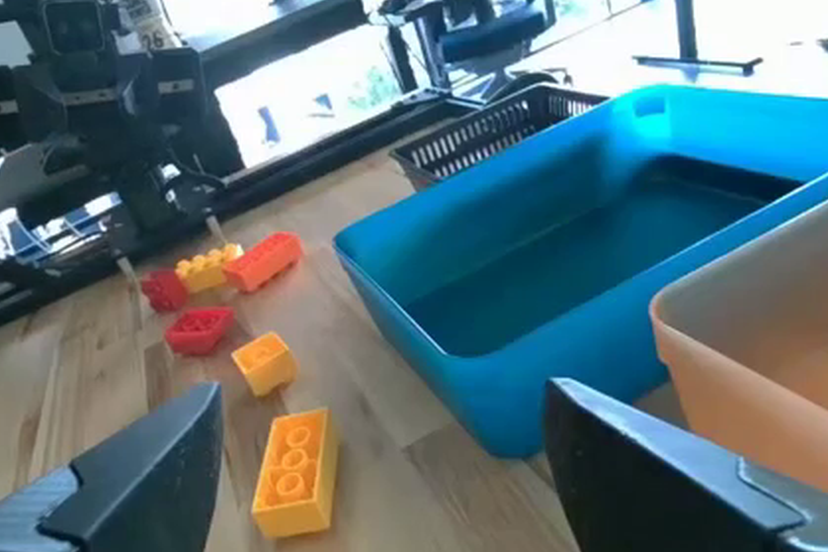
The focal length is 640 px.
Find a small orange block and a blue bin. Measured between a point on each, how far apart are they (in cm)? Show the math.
Small orange block: at (291, 509), depth ≈ 29.3 cm
Blue bin: at (510, 266), depth ≈ 44.2 cm
Difference in the image plane ≈ 18.6 cm
Depth difference = 44.2 − 29.3 = 14.9 cm
Straight-line distance = √(difference in the image plane² + depth difference²) = √(18.6² + 14.9²) = 23.8 cm
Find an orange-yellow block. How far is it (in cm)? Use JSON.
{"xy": [200, 272], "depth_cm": 56.9}
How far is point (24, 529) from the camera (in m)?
0.060
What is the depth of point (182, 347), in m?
0.488
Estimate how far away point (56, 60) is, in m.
0.524
